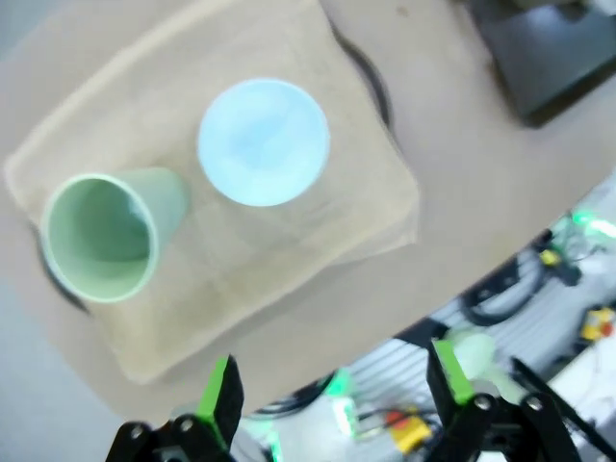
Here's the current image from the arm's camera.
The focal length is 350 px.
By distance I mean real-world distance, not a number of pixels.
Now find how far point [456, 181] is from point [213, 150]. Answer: 0.28 metres.
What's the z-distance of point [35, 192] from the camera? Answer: 0.32 metres.
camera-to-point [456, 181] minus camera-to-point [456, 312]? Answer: -0.23 metres.
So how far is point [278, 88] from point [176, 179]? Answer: 0.14 metres.
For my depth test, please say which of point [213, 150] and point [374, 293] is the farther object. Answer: Point [374, 293].
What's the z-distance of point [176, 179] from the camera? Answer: 0.33 metres.
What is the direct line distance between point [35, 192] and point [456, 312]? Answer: 0.71 metres.
